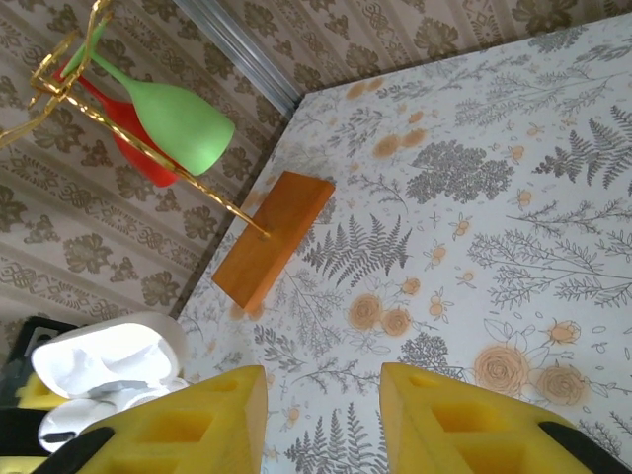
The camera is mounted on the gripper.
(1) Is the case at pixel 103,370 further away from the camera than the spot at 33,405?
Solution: no
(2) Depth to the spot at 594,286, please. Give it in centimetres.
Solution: 28.9 centimetres
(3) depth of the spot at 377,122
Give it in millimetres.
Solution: 571 millimetres
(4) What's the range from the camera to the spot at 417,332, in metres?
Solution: 0.362 metres
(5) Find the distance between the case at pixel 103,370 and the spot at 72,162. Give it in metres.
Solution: 0.593 metres
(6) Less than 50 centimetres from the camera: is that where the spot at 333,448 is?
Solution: yes
